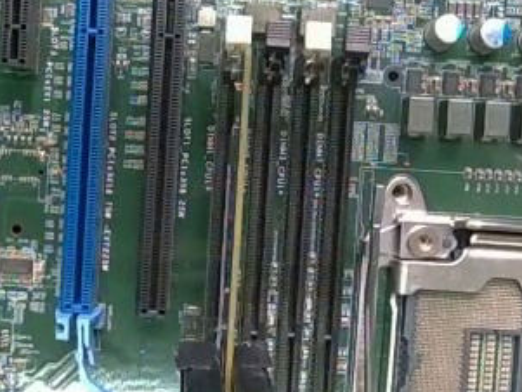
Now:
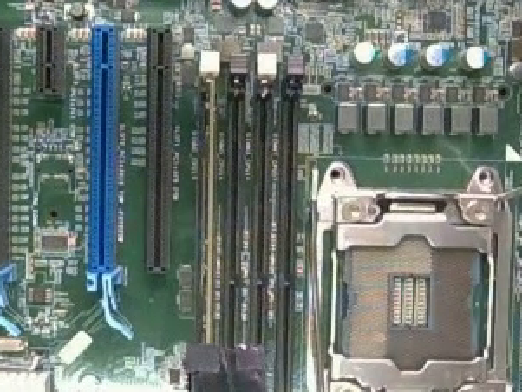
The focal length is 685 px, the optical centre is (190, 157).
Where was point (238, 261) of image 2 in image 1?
[263, 303]
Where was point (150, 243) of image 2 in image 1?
[144, 275]
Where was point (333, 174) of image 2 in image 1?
[396, 191]
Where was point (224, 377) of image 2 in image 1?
on the gripper
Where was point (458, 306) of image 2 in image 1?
out of view
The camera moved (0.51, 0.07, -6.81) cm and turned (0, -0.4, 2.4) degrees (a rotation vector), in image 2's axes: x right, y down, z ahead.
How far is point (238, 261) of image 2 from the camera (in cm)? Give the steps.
In image 1: (263, 303)
Lens distortion: small
With the camera's turn undone = (263, 303) rotated by (0, 0.4, -2.4) degrees = (274, 300)
Disparity in y = 300 - 261 = 39 px
Pixels from centre = 300 - 157 = 143 px
Depth = (focal length * move down - pixels from centre * move ahead) / disparity = (685 * 0.07 - 143 * (-6.81)) / 39 = (47.95 - (-973.83)) / 39 = 1021.78 / 39 = 26.2 cm
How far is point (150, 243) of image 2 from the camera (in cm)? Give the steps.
In image 1: (144, 275)
Lens distortion: small
With the camera's turn undone = (144, 275) rotated by (0, 0.4, -2.4) degrees = (154, 277)
Disparity in y = 277 - 243 = 34 px
Pixels from centre = 277 - 157 = 120 px
Depth = (focal length * move down - pixels from centre * move ahead) / disparity = (685 * 0.07 - 120 * (-6.81)) / 34 = (47.95 - (-817.2)) / 34 = 865.15 / 34 = 25.4 cm
